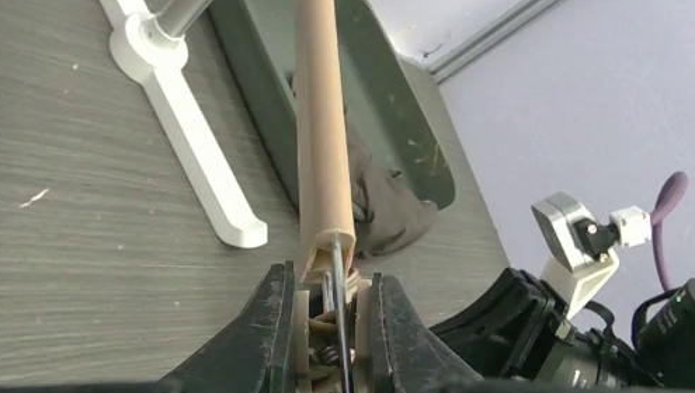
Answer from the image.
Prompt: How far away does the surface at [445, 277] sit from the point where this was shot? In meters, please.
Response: 0.726

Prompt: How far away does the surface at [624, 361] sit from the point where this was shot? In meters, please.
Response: 0.373

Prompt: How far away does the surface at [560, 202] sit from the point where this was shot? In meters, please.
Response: 0.388

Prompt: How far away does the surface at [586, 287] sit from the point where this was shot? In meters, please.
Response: 0.369

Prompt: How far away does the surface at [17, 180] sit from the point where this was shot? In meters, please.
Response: 0.373

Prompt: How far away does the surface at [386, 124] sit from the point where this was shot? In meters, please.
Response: 0.759

